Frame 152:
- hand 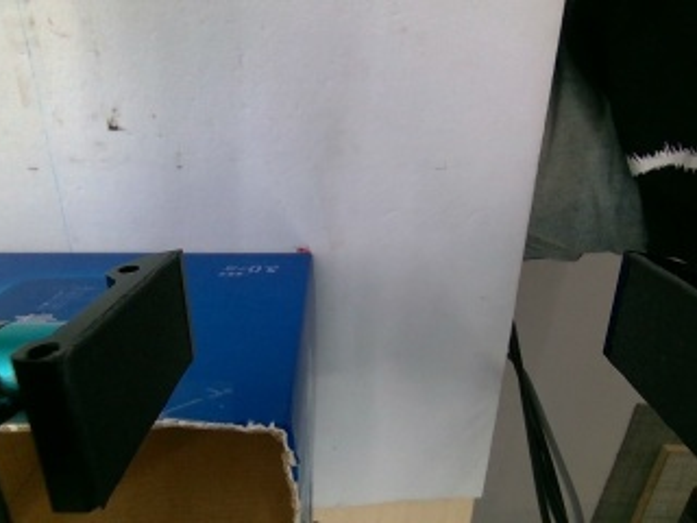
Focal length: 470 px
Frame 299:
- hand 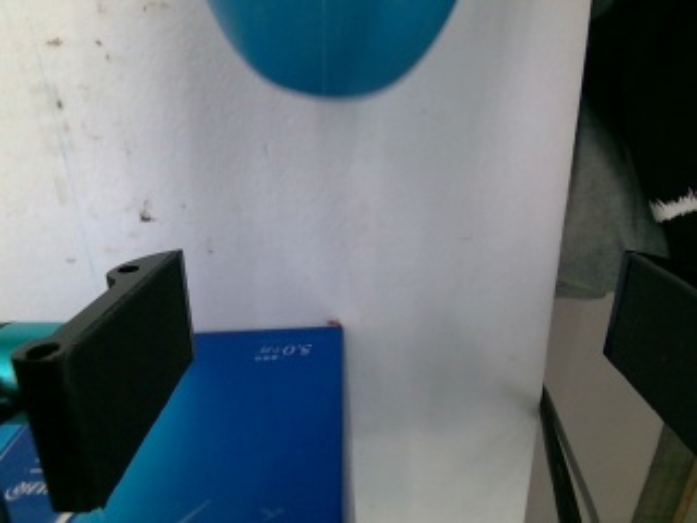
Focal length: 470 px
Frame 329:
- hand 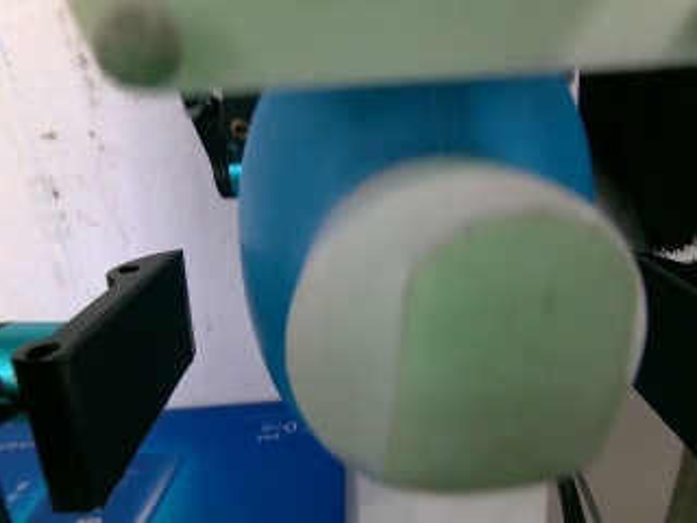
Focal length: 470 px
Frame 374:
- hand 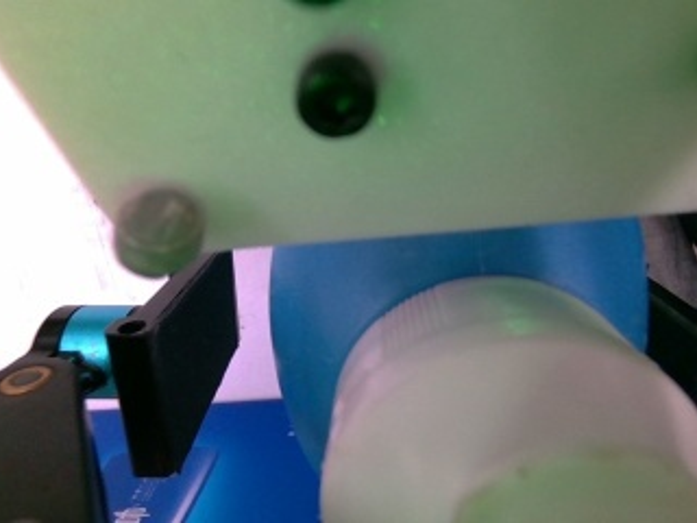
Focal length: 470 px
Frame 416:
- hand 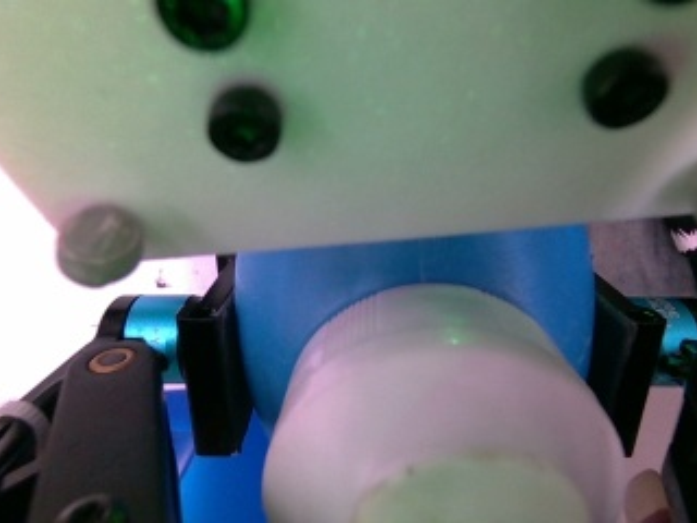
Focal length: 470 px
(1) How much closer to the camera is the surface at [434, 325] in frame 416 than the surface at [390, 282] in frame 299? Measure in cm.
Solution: 24.4
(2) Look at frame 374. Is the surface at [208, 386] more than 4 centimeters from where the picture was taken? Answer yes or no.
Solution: Yes
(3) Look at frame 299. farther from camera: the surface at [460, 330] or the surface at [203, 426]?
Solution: surface at [460, 330]
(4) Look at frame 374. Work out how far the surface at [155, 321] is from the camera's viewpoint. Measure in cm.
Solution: 7.6
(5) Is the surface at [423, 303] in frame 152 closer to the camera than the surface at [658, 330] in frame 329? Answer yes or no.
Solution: No
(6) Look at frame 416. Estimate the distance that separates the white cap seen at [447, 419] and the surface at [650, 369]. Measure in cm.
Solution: 5.0
